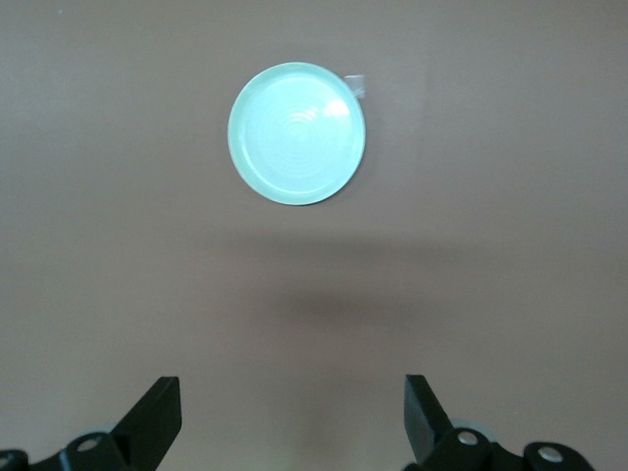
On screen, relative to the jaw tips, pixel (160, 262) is higher.
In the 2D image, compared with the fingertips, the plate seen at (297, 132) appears higher.
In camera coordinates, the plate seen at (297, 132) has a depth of 520 mm.
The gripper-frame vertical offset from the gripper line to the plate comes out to 176 mm up.
